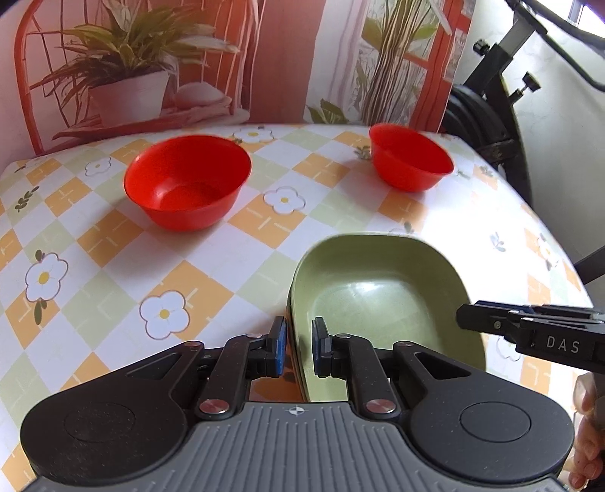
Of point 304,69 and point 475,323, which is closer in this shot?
point 475,323

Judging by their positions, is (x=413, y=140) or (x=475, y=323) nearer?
(x=475, y=323)

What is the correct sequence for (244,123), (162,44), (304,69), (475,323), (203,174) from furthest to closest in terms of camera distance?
(244,123) > (304,69) > (162,44) > (203,174) > (475,323)

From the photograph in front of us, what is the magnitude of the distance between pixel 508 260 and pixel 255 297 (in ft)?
1.052

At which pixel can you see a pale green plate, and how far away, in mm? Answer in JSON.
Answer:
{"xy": [378, 303], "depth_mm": 195}

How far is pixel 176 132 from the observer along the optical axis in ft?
1.206

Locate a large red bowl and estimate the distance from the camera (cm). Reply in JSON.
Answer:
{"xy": [187, 182], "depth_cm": 28.0}

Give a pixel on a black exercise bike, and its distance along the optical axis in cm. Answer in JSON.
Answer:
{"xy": [491, 125], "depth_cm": 57.5}

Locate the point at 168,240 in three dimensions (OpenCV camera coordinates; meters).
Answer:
(-0.118, -0.013, 0.241)

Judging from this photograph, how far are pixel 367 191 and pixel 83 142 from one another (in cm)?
49.2

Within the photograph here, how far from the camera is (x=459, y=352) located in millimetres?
178

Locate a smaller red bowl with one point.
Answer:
(410,163)

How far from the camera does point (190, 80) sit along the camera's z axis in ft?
1.299

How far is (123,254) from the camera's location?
0.224 m

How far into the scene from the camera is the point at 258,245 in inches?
9.99

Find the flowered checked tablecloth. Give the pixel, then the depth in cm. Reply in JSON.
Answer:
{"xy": [113, 265], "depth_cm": 21.6}

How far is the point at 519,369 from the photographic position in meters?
0.205

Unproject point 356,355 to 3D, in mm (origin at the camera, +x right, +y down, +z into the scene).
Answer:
(20, 34, 89)

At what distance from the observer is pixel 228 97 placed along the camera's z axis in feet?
1.490

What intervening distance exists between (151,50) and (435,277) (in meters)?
0.493

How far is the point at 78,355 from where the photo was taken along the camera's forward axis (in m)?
0.162

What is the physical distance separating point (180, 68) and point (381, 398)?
513mm
